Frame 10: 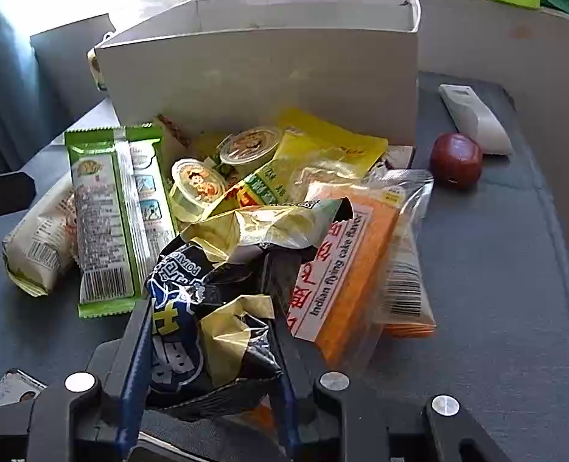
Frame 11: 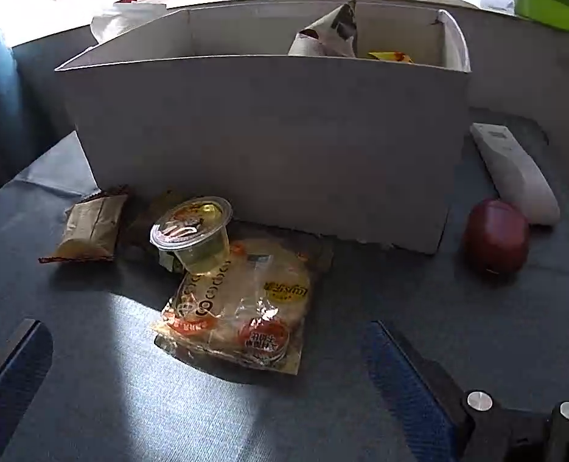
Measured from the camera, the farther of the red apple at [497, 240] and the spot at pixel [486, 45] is the spot at pixel [486, 45].
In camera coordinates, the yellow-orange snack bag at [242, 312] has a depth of 18.6 cm.
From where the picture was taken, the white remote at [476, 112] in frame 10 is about 32.4 cm away.
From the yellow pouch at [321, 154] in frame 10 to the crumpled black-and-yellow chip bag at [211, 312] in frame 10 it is 16.0 cm.
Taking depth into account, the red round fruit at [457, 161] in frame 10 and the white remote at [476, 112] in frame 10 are 9.4 cm apart.
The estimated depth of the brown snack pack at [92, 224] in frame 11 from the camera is 24.2 cm.
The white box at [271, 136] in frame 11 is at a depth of 20.9 cm.
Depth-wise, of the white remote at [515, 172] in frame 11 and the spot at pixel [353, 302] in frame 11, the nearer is the spot at pixel [353, 302] in frame 11.
